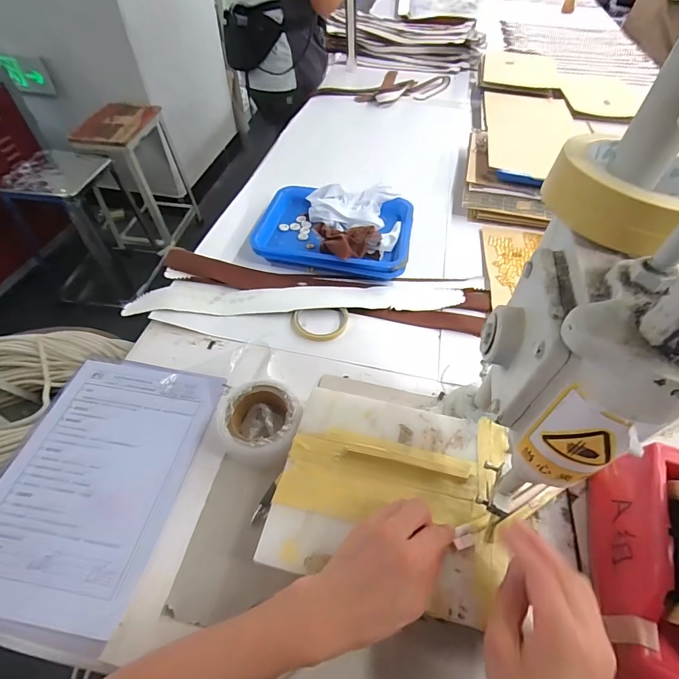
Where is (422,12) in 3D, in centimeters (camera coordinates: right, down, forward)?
(39.3, -154.0, 179.1)

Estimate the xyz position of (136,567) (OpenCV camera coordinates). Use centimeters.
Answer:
(-21.2, 23.7, 39.5)

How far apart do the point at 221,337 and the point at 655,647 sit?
56.4cm

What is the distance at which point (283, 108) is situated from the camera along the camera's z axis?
1194mm

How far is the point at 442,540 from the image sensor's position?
1.114 ft

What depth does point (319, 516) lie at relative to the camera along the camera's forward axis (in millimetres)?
380

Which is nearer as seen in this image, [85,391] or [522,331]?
[522,331]

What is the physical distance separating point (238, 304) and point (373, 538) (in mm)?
433

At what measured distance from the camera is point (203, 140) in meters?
1.76

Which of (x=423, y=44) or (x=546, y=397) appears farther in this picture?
(x=423, y=44)

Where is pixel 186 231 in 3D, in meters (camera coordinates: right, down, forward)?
(-0.695, -0.489, 1.724)

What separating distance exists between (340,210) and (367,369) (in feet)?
1.08

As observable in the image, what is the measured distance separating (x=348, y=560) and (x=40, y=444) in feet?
1.35

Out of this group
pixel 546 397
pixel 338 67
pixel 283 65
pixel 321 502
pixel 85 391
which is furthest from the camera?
pixel 338 67

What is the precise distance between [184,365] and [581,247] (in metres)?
0.51

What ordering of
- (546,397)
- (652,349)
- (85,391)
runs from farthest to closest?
(85,391) → (546,397) → (652,349)

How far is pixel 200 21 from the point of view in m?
1.58

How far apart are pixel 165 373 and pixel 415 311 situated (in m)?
0.40

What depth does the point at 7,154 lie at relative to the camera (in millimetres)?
1299

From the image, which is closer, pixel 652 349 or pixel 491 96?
pixel 652 349

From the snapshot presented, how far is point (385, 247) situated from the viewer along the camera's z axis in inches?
26.93

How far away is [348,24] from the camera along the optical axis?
120.0 cm

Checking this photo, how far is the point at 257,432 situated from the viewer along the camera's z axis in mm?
484
